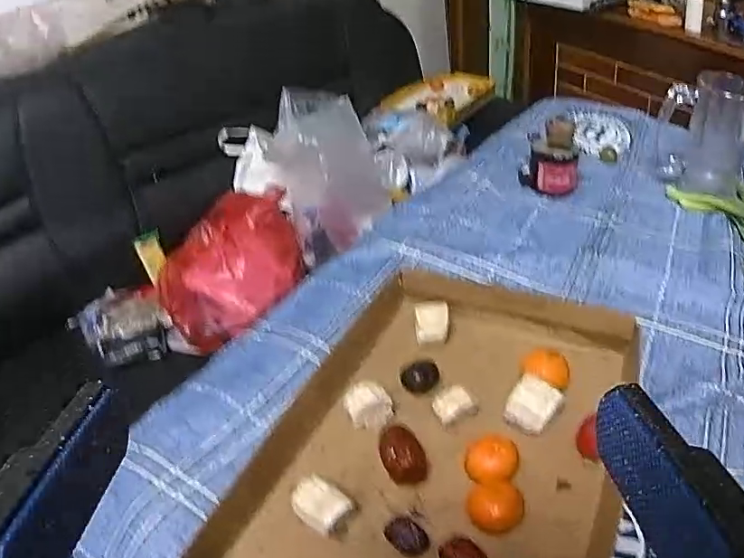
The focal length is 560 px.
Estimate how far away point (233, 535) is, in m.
0.282
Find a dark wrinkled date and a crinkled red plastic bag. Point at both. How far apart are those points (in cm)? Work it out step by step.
Dark wrinkled date: at (402, 453), depth ≈ 31.5 cm
Crinkled red plastic bag: at (237, 261), depth ≈ 82.6 cm
Difference across the image ≈ 22.9 cm
Depth difference = 82.6 - 31.5 = 51.1 cm
Straight-line distance = √(difference across the image² + depth difference²) = √(22.9² + 51.1²) = 56.0 cm
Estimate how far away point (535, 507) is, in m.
0.297
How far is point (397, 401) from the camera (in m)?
0.381
